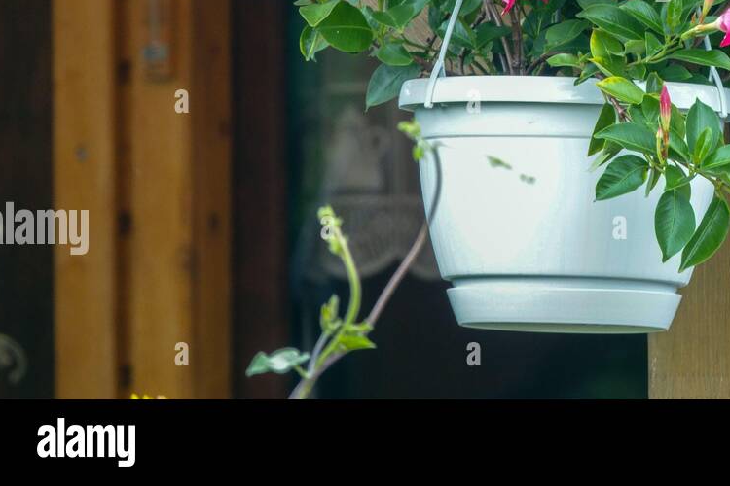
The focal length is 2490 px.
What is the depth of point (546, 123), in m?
1.89
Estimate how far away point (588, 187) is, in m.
1.91
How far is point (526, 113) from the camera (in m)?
1.89
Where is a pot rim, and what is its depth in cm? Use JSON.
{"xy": [549, 91], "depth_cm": 188.6}
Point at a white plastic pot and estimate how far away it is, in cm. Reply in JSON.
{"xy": [541, 208], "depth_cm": 189.8}
